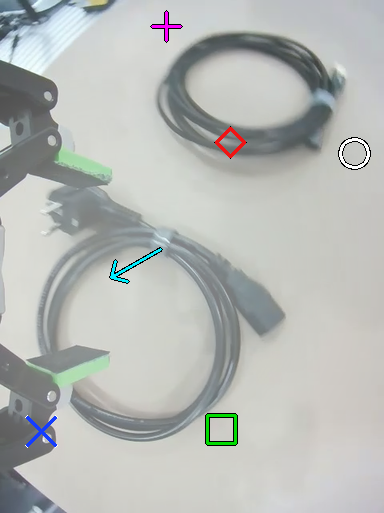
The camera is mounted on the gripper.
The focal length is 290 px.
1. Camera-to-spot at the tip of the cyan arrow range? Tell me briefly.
Roughly 213 millimeters from the viewpoint.
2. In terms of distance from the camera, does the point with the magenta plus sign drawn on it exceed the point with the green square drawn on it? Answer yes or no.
Yes
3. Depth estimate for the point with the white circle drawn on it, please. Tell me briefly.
Depth: 201 millimeters.
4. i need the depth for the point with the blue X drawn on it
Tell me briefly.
Close to 83 millimeters.
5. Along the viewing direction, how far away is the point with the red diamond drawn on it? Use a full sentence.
The camera is 202 millimeters from the point with the red diamond drawn on it.
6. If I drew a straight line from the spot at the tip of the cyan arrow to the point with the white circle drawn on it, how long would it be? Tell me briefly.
That's roughly 222 millimeters.
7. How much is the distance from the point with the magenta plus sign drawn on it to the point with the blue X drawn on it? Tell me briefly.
It comes to 365 millimeters.
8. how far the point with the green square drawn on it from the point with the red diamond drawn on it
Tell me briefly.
Looks like 210 millimeters.
